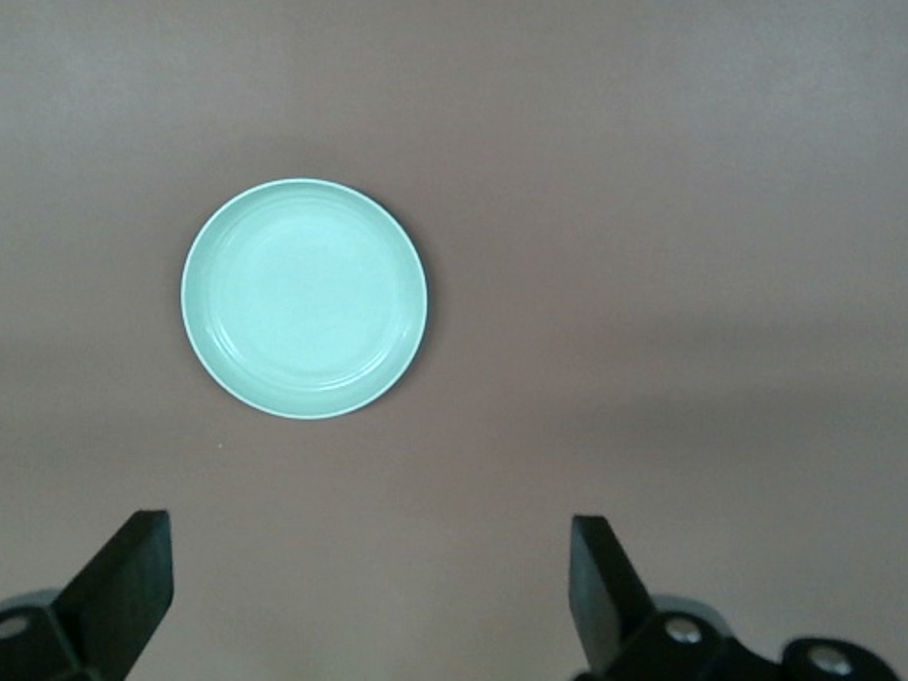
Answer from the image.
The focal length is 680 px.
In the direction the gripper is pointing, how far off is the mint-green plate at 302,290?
40.9 cm
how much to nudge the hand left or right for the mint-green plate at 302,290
Left: 8.5 cm
